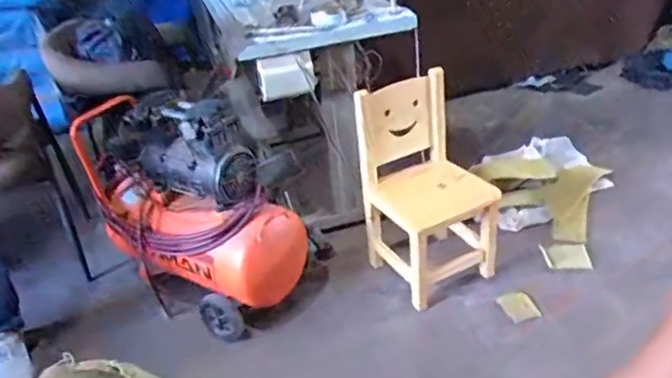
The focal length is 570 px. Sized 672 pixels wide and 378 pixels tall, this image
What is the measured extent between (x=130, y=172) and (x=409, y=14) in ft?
3.33

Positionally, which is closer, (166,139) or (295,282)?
(166,139)

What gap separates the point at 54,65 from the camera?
73.91 inches

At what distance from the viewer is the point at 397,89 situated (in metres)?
1.63

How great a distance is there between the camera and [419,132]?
1.76 m

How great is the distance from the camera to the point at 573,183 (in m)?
2.20

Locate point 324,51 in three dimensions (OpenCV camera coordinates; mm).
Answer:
(-35, -409, 1680)

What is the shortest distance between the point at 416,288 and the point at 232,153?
650 millimetres

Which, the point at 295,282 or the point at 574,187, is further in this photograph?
the point at 574,187

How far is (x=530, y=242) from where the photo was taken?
1927 mm

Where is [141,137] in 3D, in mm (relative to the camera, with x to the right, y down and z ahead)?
(-550, -145, 1600)

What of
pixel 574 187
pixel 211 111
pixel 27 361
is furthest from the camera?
pixel 574 187

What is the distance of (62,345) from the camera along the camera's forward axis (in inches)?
67.46

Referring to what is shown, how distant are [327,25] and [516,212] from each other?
3.081 ft

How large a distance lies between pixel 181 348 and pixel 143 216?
1.457 feet

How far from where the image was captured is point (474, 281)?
1818mm

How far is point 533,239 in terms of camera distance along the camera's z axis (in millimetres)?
1940

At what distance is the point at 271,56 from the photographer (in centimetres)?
167.9

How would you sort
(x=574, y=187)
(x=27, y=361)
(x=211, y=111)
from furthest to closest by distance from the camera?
(x=574, y=187)
(x=27, y=361)
(x=211, y=111)

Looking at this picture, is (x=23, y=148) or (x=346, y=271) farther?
(x=346, y=271)

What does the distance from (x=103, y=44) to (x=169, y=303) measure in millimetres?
930

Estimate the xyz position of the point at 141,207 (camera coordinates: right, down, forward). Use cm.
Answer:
(-62.9, 6.0, 182.9)

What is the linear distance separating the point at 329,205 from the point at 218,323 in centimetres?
61.0
